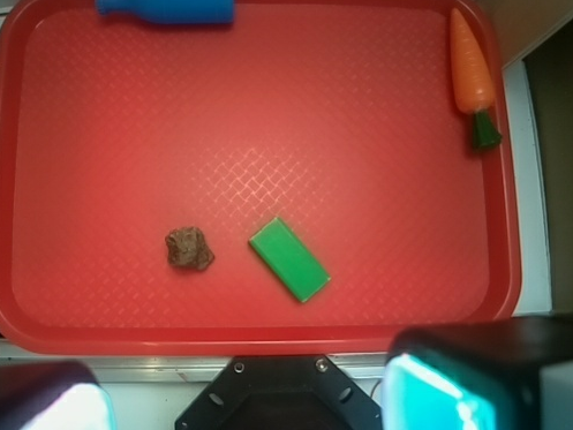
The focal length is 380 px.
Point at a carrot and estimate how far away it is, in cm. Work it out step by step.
Location: (470, 63)
Edge pixels: (452, 81), (489, 76)
Size in the image = sqrt((489 - 452)**2 + (81 - 76)**2) = 37 px
True size ~ 3.0 cm
Depth = focal length * true size / size in the image = 380 * 3.0 / 37 = 30.8 cm
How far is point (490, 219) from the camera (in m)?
0.32
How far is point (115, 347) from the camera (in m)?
0.29
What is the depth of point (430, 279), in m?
0.31
